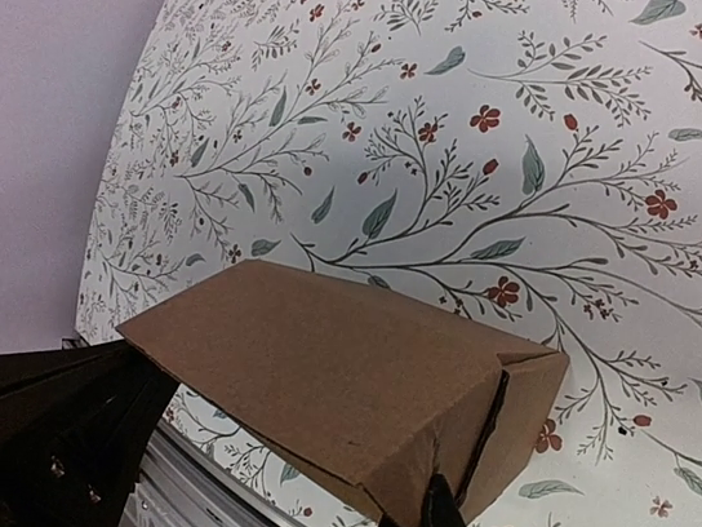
lateral correction for the paper box at (377, 390) (meters; count left as positive): +0.01
Up/down to aim the gripper at the paper box at (377, 390) (camera frame): up
